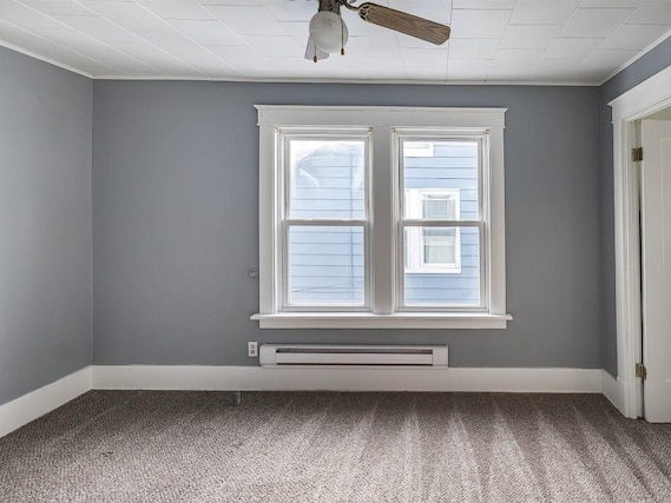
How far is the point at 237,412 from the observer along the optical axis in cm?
321

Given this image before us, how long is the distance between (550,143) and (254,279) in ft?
8.28

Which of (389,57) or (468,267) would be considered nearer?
(389,57)

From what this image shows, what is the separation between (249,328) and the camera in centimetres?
363

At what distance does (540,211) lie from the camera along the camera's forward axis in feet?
11.7

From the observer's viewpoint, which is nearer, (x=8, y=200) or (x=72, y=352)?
(x=8, y=200)

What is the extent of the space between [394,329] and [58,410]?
2.50m

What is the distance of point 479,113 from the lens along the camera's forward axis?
356 cm

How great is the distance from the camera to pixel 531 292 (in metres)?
3.59

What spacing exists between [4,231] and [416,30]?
2.68 metres

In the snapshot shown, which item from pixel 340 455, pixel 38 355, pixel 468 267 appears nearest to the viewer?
pixel 340 455

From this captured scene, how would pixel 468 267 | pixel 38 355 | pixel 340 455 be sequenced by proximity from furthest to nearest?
pixel 468 267, pixel 38 355, pixel 340 455

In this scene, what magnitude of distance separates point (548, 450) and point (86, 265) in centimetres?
344

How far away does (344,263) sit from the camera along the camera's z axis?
12.2 feet

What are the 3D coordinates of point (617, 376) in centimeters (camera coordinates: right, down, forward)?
(200, 89, 328)

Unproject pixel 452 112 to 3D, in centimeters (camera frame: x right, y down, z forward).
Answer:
(90, -107, 355)

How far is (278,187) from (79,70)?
1.70m

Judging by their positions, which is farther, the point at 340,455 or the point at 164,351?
the point at 164,351

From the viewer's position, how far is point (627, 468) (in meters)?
2.46

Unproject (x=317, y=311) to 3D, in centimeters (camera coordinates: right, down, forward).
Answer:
(-14, 48, 369)

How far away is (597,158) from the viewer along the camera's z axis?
354 centimetres

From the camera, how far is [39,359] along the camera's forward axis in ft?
10.3

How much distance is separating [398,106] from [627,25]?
60.3 inches
